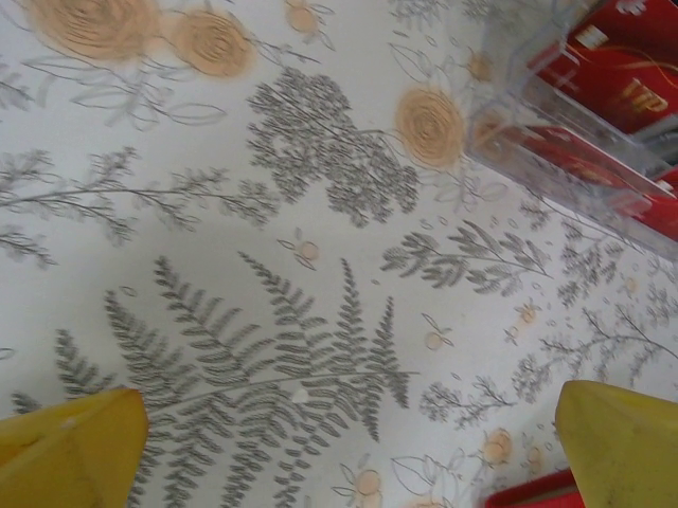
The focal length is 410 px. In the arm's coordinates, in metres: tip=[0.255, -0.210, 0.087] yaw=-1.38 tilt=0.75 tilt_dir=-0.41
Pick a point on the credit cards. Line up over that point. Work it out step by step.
Credit cards: pixel (625, 74)
Spot straight below the gripper: (261, 370)
Offset right in the image ≈ 0.163 m
Offset up in the image ≈ 0.134 m
Image right, in the arm's axes = (cos(yaw), sin(yaw)) = (cos(-1.38), sin(-1.38)) = (0.190, -0.982)
Image up, in the arm's axes = (-sin(yaw), cos(yaw)) = (0.982, 0.190)
Move = offset right × image right + offset up × image up = 0.163 × (0.190, -0.982) + 0.134 × (0.982, 0.190) = (0.163, -0.135) m
New position = tip + move = (0.255, -0.210) + (0.163, -0.135) = (0.418, -0.345) m
Length of the move = √(0.163² + (-0.135)²) = 0.212 m
Already lined up (within 0.02 m)? 0.212 ≥ 0.02, so no
